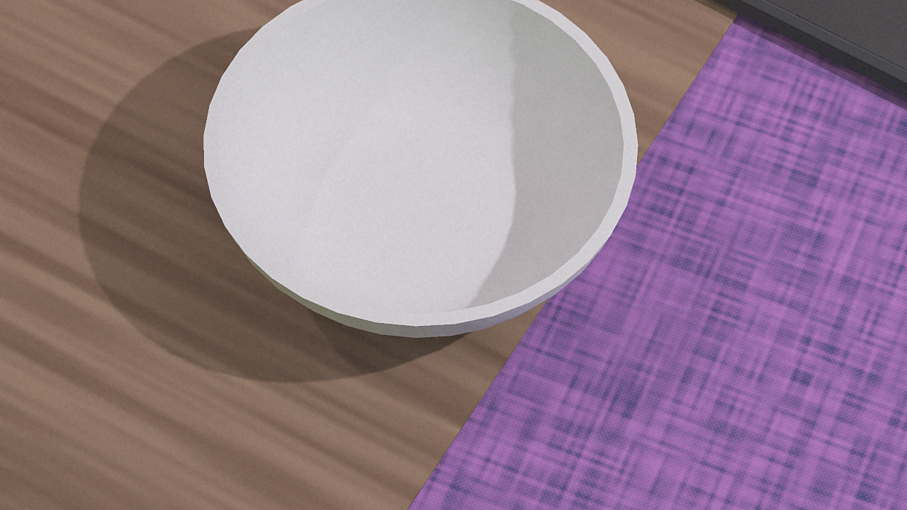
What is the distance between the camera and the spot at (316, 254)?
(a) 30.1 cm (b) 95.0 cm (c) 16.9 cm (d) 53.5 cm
(d)
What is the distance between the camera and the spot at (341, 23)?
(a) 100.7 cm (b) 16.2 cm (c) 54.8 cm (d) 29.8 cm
(c)
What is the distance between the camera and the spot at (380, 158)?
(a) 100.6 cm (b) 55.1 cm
(b)
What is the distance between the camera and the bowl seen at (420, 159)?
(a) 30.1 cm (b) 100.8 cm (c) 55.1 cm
(c)
